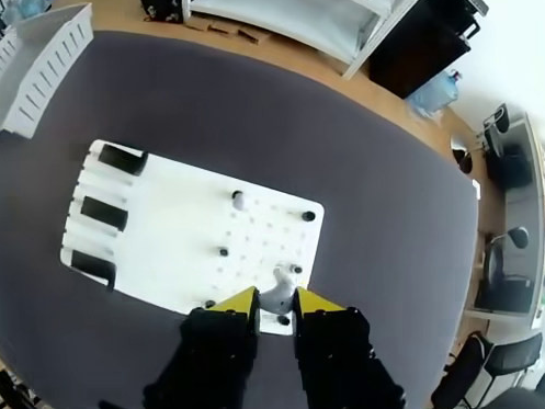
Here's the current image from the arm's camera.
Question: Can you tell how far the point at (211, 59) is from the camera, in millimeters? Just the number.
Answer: 275

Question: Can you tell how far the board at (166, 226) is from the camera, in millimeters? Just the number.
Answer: 225

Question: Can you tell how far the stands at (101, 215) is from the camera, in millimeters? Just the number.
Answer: 188

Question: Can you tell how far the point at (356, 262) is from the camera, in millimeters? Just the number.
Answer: 273

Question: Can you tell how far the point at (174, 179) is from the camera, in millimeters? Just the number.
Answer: 235

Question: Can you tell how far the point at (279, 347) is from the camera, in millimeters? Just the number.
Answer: 235

